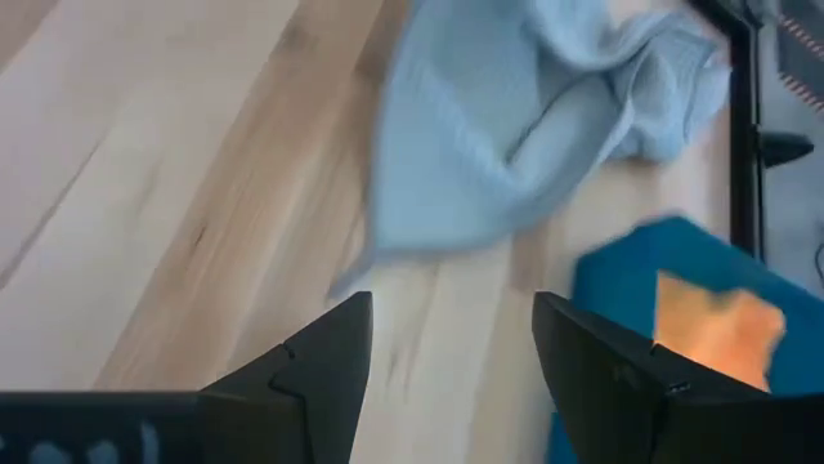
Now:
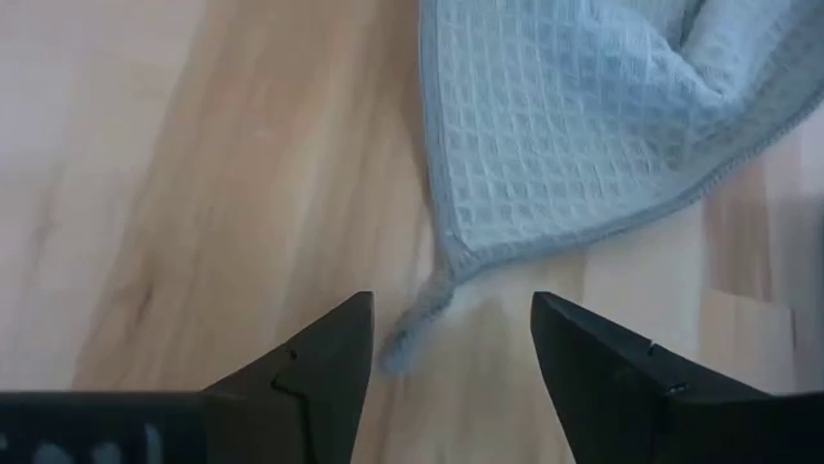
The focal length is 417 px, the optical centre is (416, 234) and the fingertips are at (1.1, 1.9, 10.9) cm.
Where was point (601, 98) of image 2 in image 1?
[464, 178]
